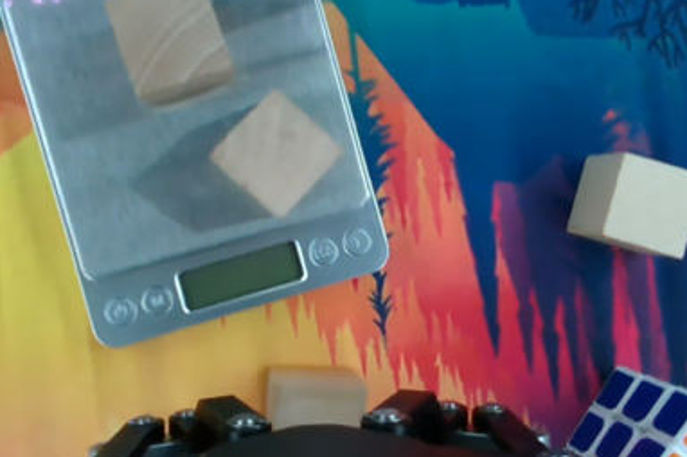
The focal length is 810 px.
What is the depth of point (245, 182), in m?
0.248
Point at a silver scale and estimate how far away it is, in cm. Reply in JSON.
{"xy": [189, 256], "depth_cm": 27.9}
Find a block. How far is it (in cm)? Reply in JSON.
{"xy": [635, 197], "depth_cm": 28.2}
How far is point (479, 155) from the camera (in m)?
0.305
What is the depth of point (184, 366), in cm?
29.0
